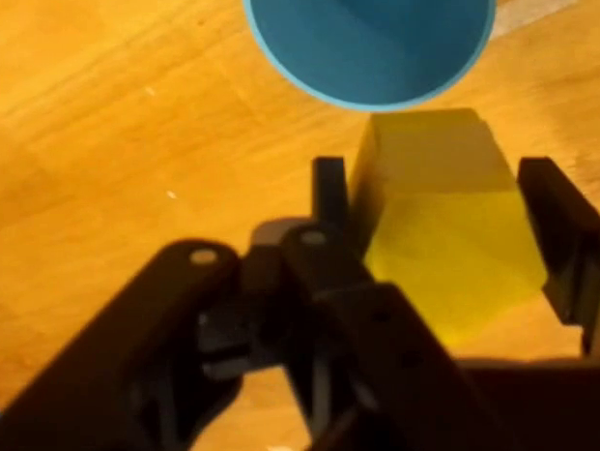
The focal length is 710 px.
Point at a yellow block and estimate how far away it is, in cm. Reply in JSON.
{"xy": [439, 210], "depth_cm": 13.5}
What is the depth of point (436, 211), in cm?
13.5
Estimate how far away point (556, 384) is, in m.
0.092
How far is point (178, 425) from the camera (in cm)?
10.3
